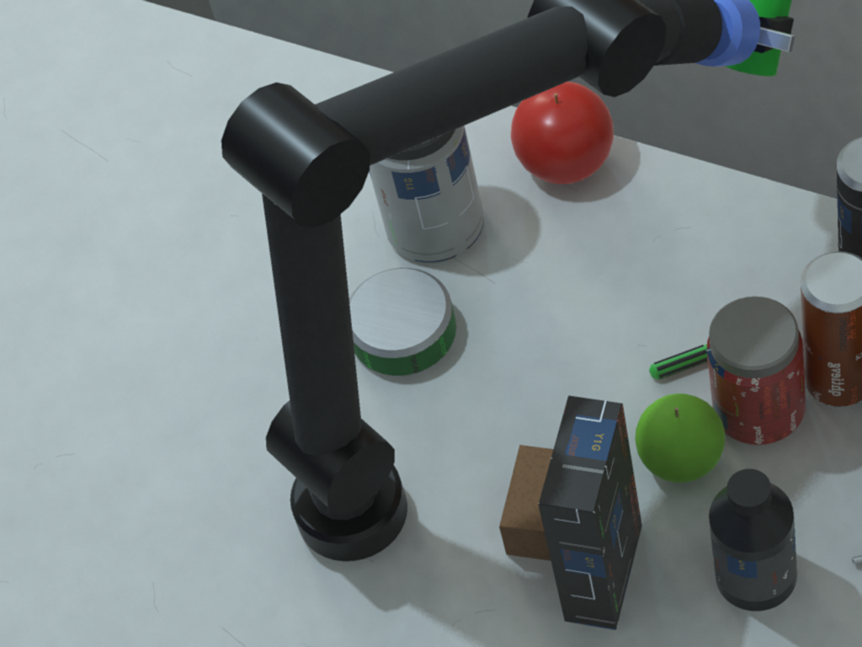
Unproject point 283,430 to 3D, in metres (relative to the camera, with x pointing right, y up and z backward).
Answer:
(-0.106, -0.076, -1.745)

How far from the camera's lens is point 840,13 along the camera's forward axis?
2.308 metres

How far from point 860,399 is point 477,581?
0.318 m

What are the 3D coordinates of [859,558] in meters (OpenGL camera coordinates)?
(0.307, -0.168, -1.743)

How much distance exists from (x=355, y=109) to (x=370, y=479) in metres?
0.335

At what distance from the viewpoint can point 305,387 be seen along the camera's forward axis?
1670mm

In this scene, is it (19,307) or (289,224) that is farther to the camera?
(19,307)

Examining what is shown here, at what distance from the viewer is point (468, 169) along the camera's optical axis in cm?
189.8

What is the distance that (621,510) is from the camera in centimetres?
170.6

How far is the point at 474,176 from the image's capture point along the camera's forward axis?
1921 mm

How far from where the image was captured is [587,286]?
1.923m

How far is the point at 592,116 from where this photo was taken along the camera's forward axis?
1.933 m

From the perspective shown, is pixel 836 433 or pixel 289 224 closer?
pixel 289 224

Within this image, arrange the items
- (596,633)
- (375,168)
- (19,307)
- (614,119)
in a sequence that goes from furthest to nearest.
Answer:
(614,119)
(19,307)
(375,168)
(596,633)

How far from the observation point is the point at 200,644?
70.62 inches

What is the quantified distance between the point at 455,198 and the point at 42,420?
37.3 cm

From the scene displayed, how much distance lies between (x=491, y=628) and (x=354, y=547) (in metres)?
0.118
